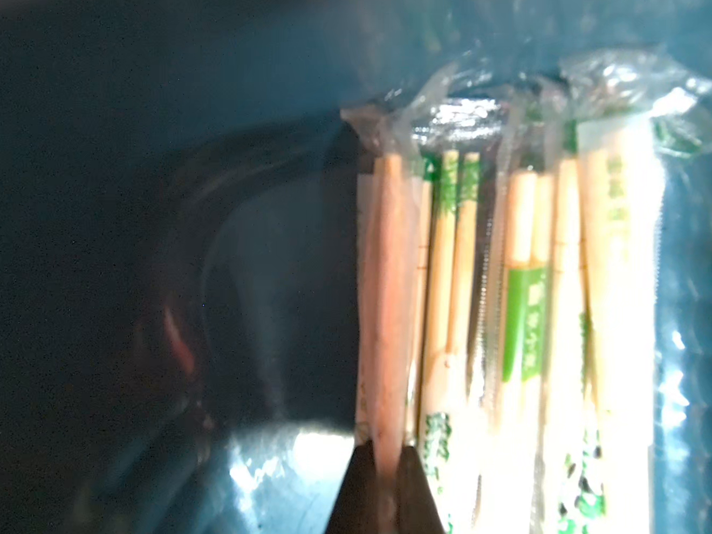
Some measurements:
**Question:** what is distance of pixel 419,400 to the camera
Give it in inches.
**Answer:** 3.5

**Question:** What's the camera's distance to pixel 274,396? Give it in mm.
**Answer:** 104

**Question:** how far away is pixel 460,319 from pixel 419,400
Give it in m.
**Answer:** 0.021

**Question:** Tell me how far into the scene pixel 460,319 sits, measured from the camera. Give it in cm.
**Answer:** 8.6

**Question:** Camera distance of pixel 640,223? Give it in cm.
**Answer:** 7.4

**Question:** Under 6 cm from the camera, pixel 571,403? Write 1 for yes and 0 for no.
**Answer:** 0

